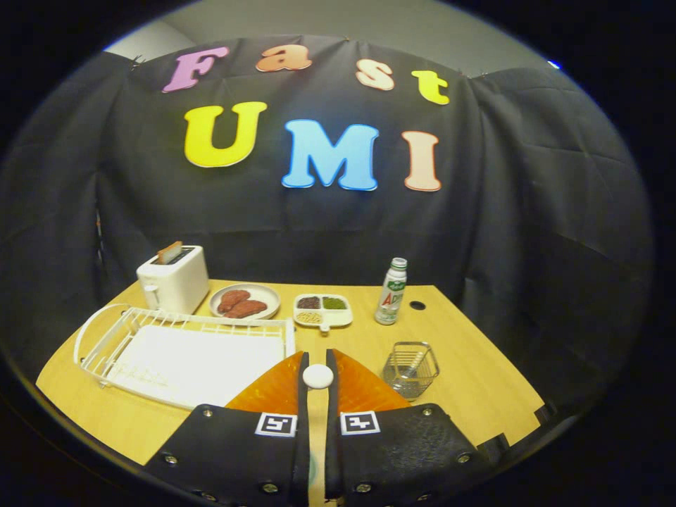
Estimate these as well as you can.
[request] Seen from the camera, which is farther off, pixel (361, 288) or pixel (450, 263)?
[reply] pixel (450, 263)
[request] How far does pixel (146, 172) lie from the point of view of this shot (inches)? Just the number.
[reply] 24.8
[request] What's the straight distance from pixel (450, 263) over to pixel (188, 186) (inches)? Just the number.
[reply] 46.4
